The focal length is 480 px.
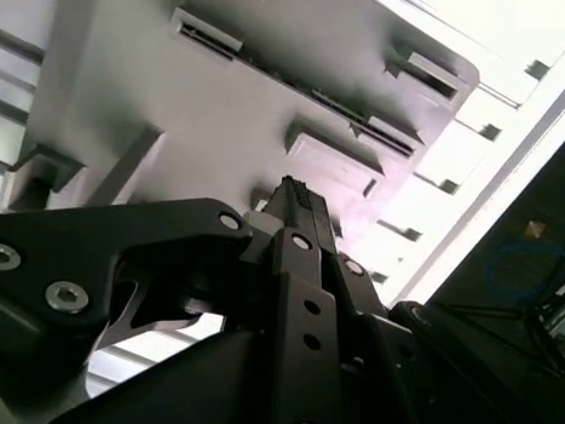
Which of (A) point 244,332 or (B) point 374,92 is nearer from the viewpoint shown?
(A) point 244,332

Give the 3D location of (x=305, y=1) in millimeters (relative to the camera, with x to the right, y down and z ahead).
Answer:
(12, -106, 250)

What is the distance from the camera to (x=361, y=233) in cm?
31.5

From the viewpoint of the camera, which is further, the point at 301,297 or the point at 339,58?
the point at 339,58

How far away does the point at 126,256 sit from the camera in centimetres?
9.2

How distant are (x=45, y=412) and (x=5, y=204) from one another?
0.23m

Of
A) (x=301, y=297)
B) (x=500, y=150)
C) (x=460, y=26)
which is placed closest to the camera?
(x=301, y=297)

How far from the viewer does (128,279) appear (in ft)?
0.32

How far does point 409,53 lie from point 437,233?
12.8 cm

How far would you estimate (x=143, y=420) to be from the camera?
63 millimetres

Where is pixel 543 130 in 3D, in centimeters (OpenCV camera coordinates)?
(15.3, -4.7, 28.9)

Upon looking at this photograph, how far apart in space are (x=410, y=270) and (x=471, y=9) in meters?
0.17

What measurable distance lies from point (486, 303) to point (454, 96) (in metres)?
1.20

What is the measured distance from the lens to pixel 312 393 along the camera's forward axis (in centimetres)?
7.3

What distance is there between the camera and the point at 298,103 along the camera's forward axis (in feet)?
0.90

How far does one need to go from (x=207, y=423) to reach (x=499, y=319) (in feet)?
4.53

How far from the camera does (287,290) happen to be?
0.317 ft

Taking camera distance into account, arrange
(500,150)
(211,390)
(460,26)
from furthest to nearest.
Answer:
(500,150) → (460,26) → (211,390)

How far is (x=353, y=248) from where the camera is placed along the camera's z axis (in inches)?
12.60

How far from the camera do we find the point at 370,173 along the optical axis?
0.28 meters

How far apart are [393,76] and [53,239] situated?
0.22 m

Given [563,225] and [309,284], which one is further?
[563,225]

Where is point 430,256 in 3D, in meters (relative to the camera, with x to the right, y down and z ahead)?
(0.101, 0.031, 0.332)
